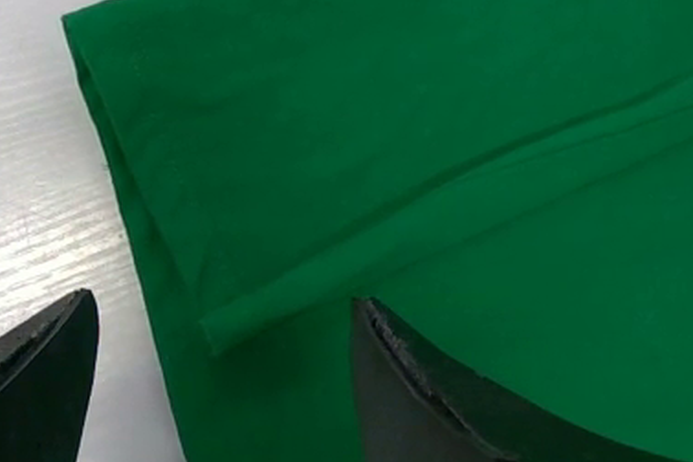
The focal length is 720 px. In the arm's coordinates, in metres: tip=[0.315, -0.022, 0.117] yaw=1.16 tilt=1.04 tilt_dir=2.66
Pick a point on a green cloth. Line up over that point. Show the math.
Green cloth: at (521, 109)
Spot straight below the gripper: (195, 321)
Error right in the image ≈ 0.124 m
Error up in the image ≈ 0.083 m
Image right, in the arm's axes = (cos(yaw), sin(yaw)) = (cos(1.16), sin(1.16)) = (0.399, 0.917)
Image up, in the arm's axes = (-sin(yaw), cos(yaw)) = (-0.917, 0.399)
Move = error right × image right + error up × image up = 0.124 × (0.399, 0.917) + 0.083 × (-0.917, 0.399) = (-0.027, 0.147) m
Goal = tip + move = (0.315, -0.022) + (-0.027, 0.147) = (0.288, 0.125) m
Distance to move = √((-0.027)² + 0.147²) = 0.149 m
Lined up already (within 0.02 m)? 0.149 ≥ 0.02, so no
